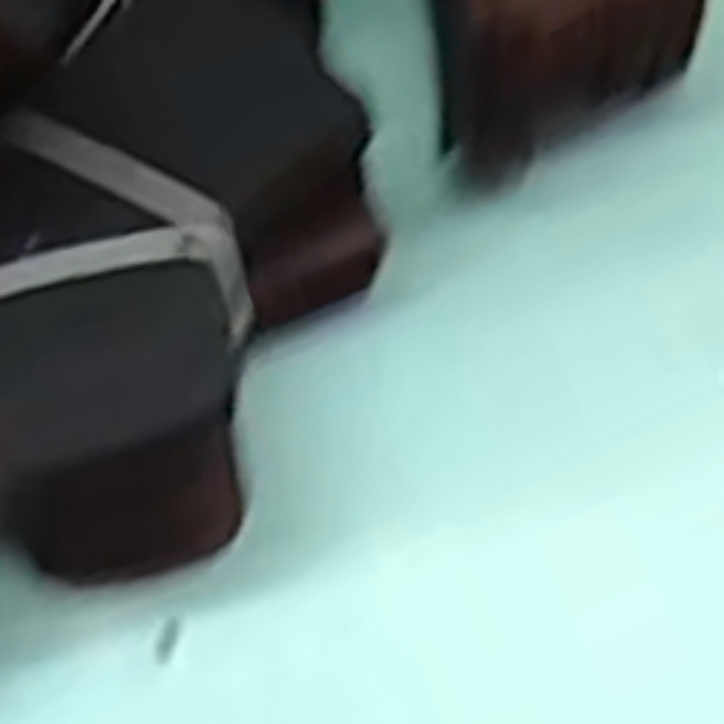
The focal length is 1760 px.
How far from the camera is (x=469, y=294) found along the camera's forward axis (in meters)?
0.529

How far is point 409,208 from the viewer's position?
534 mm

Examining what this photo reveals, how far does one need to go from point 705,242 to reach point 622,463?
2.91 inches

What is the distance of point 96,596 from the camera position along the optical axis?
51.4cm

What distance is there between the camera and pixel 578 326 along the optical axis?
0.524 metres

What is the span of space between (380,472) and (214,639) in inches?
2.63

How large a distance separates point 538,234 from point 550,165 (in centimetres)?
2.3

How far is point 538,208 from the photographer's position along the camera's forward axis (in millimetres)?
533

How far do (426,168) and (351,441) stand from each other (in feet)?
0.282

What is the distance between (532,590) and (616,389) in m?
0.064

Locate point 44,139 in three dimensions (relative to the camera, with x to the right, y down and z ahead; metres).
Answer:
(-0.083, -0.059, 0.468)

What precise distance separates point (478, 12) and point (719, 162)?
92mm

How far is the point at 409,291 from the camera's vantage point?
1.739ft

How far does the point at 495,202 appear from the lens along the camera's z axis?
534 mm

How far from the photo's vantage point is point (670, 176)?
53.7 cm

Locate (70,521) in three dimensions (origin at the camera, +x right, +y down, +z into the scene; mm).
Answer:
(-80, 43, 495)

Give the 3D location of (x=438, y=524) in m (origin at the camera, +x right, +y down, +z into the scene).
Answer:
(0.022, 0.047, 0.517)

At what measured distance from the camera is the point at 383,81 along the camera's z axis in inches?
21.33
